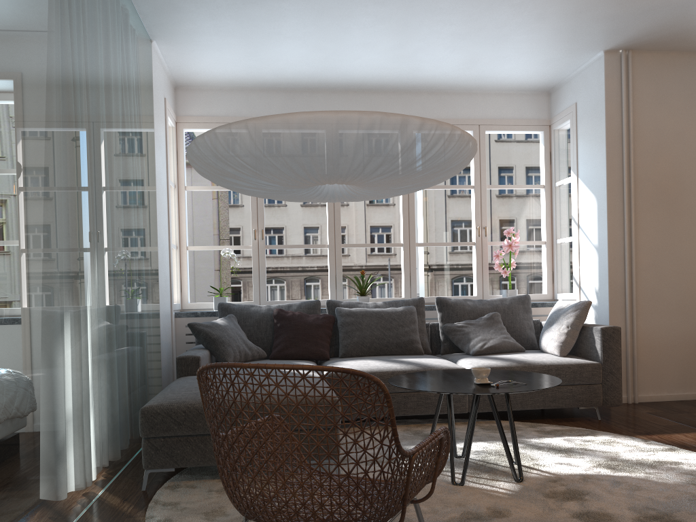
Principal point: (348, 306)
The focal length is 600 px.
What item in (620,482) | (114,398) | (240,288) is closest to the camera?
(620,482)

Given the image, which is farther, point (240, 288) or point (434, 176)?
point (240, 288)

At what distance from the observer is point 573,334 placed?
435cm

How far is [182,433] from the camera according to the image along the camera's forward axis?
2.88 meters

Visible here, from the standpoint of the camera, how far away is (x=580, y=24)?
14.0 ft

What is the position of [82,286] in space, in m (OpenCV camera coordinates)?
(-1.17, -0.09, 2.66)

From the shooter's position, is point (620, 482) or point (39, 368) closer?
point (39, 368)

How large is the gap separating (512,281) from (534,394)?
50961 millimetres

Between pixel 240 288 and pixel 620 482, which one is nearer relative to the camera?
pixel 620 482

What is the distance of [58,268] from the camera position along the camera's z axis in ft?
7.78

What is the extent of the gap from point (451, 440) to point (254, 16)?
303cm

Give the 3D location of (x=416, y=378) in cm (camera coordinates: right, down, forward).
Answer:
(36, 37, 311)

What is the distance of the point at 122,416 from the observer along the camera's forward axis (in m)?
3.27

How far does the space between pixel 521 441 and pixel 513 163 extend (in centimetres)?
5337

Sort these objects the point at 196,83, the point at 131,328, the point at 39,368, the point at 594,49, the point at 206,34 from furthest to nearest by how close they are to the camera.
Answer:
the point at 196,83 > the point at 594,49 > the point at 206,34 > the point at 131,328 > the point at 39,368

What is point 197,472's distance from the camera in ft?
10.3

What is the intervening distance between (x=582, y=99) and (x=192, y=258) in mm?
59233

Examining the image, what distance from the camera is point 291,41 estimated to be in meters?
4.41

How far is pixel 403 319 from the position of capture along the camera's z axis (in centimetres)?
474

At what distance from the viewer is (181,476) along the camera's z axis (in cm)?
307

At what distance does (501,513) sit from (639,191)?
11.1ft

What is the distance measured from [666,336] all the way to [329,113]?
3726 mm

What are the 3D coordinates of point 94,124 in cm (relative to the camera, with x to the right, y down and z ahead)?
(-123, -88, 291)
